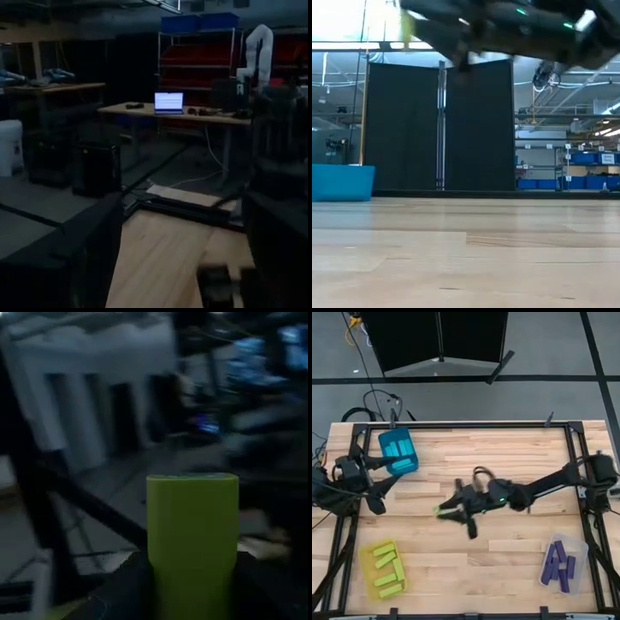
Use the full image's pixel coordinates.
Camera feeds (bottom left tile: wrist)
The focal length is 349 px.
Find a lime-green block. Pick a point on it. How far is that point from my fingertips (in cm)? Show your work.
Where the fingertips would meet: pixel (190, 565), depth ~ 10.9 cm
Lime-green block: pixel (193, 578), depth ~ 9.1 cm
Forward = object depth - fingertip depth = 9.1 - 10.9 = -1.8 cm
Right of the fingertips ~ -0.1 cm
Down from the fingertips ~ 0.1 cm
Straight-line distance = sqrt(forward**2 + right**2 + down**2) = sqrt((-1.8)**2 + (-0.1)**2 + 0.1**2) = 1.8 cm
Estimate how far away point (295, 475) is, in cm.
41.7
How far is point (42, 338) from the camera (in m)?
5.20
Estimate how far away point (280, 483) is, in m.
0.42
